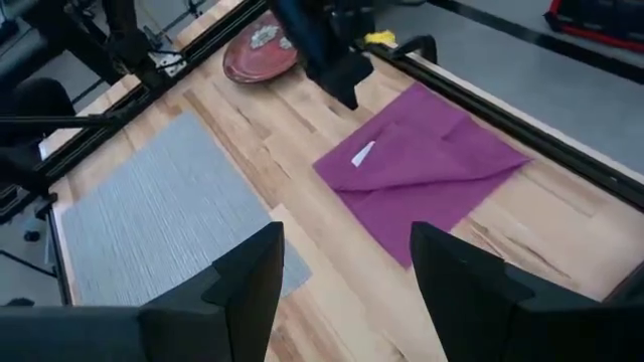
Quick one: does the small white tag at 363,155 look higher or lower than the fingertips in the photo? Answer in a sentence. In the photo, the small white tag at 363,155 appears higher than the fingertips.
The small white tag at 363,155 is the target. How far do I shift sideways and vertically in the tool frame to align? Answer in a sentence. The sideways and vertical offset from the gripper's axis to the small white tag at 363,155 is 0.06 metres right and 0.09 metres down.
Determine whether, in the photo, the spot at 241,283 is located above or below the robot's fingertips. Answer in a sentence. In the photo, the spot at 241,283 is below the robot's fingertips.
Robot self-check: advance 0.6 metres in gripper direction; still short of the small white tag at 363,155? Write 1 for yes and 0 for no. 0
